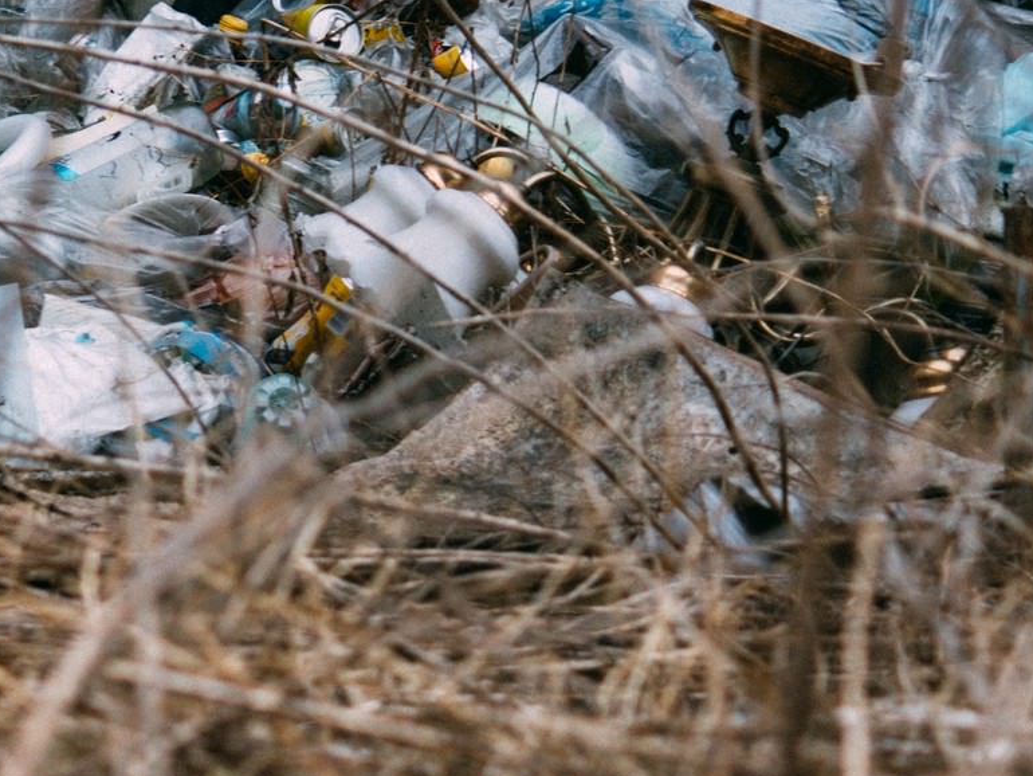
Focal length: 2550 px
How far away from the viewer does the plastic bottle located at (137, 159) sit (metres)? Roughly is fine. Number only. 2.4
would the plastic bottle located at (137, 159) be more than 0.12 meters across No
